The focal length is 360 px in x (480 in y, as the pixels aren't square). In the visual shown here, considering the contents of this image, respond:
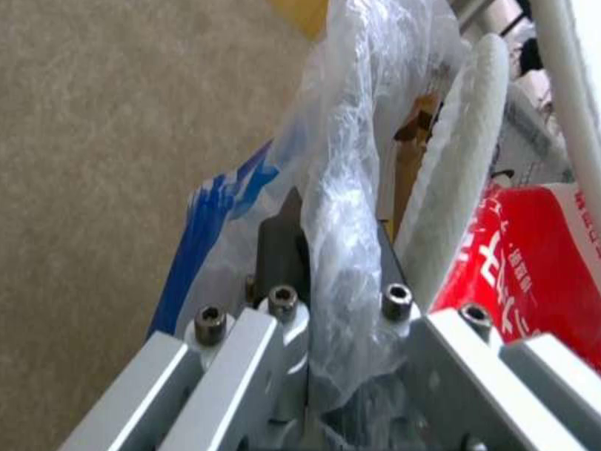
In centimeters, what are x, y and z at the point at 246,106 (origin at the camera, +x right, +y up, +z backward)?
(-9.0, 14.8, -58.9)

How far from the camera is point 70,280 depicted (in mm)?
340

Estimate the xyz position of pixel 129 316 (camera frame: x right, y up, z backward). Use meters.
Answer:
(-0.176, -0.070, -0.363)

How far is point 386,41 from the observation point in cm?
13.5

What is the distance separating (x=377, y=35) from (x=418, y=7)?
3.1cm

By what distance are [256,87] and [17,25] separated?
13.41 inches

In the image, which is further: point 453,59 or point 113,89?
point 113,89

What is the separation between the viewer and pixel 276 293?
0.310 ft

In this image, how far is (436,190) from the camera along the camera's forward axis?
0.118 meters

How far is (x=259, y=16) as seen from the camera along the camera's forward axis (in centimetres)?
70.7

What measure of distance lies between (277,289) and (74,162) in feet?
1.247

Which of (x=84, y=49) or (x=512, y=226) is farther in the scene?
(x=84, y=49)

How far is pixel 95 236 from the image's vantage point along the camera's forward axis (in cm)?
36.8

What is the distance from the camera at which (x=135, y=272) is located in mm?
381

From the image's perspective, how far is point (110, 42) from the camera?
1.527 feet

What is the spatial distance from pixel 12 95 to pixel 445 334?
459mm

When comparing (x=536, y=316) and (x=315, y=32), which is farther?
(x=315, y=32)

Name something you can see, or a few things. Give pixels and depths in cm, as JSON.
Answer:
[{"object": "crinkly translucent white plastic bag", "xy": [342, 170], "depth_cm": 10.5}]
